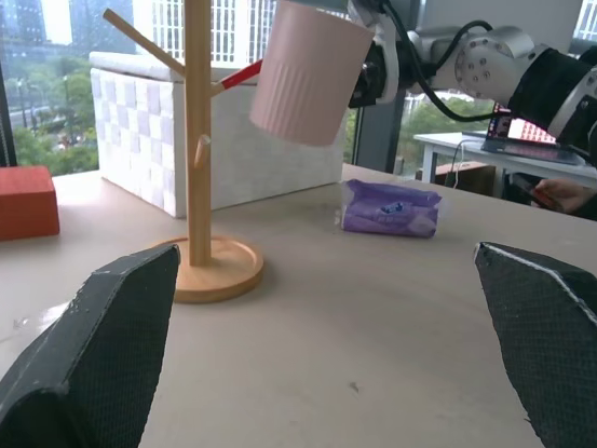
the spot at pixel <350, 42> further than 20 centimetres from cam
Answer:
yes
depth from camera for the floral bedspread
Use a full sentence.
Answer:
This photo doesn't show any floral bedspread.
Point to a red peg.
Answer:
<238, 77>
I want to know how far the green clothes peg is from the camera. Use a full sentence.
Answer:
I can't spot any green clothes peg.
